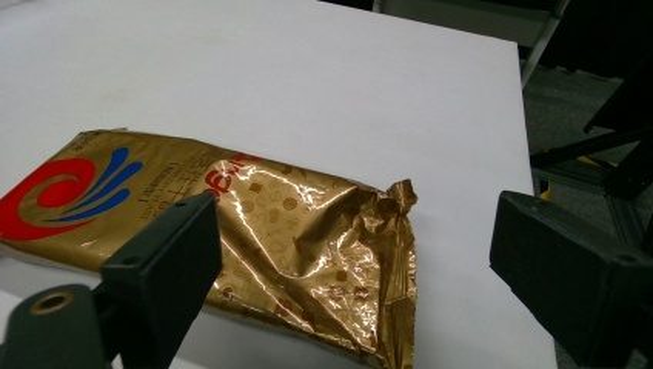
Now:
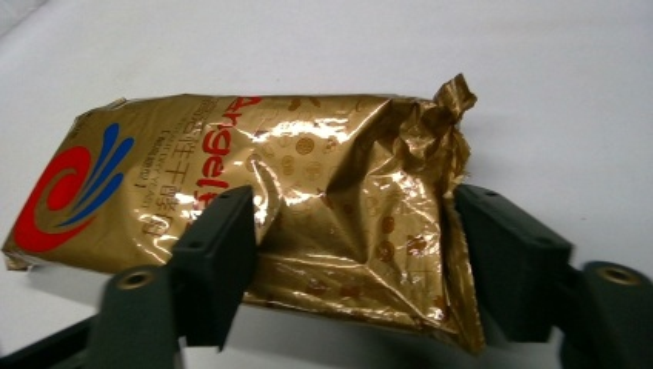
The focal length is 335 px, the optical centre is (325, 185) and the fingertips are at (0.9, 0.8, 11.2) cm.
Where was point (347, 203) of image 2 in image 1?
[313, 253]
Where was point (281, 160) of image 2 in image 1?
[269, 210]
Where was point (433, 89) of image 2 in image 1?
[385, 184]
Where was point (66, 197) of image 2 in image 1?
[63, 199]
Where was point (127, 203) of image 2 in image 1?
[128, 213]
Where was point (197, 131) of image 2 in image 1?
[203, 168]
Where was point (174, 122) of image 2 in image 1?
[183, 158]
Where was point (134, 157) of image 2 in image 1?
[142, 178]
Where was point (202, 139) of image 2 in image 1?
[206, 174]
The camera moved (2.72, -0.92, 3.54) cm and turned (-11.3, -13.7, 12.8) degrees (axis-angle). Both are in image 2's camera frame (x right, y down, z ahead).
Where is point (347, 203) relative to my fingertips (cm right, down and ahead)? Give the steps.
Match in image 1: (313, 253)
Lens distortion: small
With the camera's turn undone = (313, 253) rotated by (11.3, 13.7, -12.8) degrees = (401, 179)
Parallax in x = 401 − 347 = 54 px
Pixels from centre = 401 − 325 = 76 px
Depth = (focal length × move right − pixels from centre × move ahead) / parallax = (335 × 2.72 − 76 × 3.54) / 54 = (911.2 − 269.04) / 54 = 642.16 / 54 = 11.9 cm
Right of the camera = (x − centre x) × depth / focal length = (347 − 325) × 11.9 / 335 = 0.8 cm
Down from the camera = (y − centre y) × depth / focal length = (203 − 185) × 11.9 / 335 = 0.6 cm
Offset = (right, down, depth) − fingertips = (0.8, 0.6, 11.9) − (0.9, 0.8, 11.2) = (-0.1, -0.2, 0.7) cm
Between the fingers? maybe
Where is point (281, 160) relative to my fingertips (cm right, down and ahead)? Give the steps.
Match in image 1: (269, 210)
Lens distortion: small
With the camera's turn undone = (269, 210) rotated by (11.3, 13.7, -12.8) degrees = (349, 147)
Parallax in x = 349 − 281 = 68 px
Pixels from centre = 349 − 325 = 24 px
Depth = (focal length × move right − pixels from centre × move ahead) / parallax = (335 × 2.72 − 24 × 3.54) / 68 = (911.2 − 84.96) / 68 = 826.24 / 68 = 12.2 cm
Right of the camera = (x − centre x) × depth / focal length = (281 − 325) × 12.2 / 335 = -1.6 cm
Down from the camera = (y − centre y) × depth / focal length = (160 − 185) × 12.2 / 335 = -0.9 cm
Offset = (right, down, depth) − fingertips = (-1.6, -0.9, 12.2) − (0.9, 0.8, 11.2) = (-2.5, -1.7, 1.0) cm
Between the fingers? maybe
